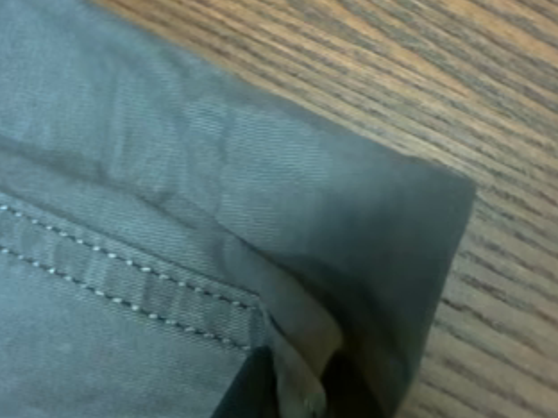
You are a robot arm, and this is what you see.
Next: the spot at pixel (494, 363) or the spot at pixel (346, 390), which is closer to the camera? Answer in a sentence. The spot at pixel (346, 390) is nearer.
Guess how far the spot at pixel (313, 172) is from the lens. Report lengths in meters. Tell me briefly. Looks like 0.114 m.
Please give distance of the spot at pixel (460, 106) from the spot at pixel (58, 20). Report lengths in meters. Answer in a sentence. It's about 0.087 m.
